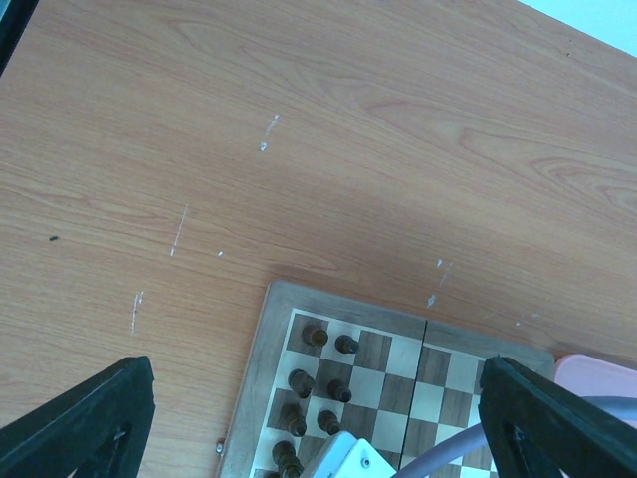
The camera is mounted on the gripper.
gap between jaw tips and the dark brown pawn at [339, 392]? The dark brown pawn at [339, 392] is 22.5 cm away.
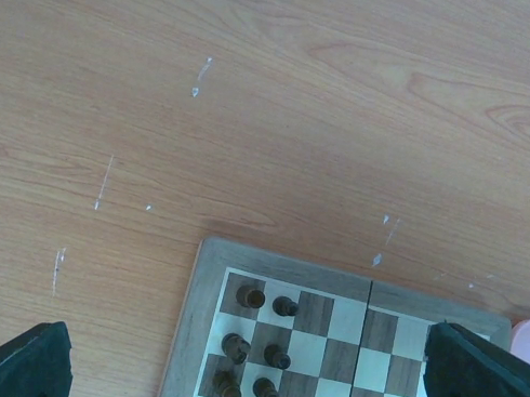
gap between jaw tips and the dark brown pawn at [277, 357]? The dark brown pawn at [277, 357] is 22.0 cm away.
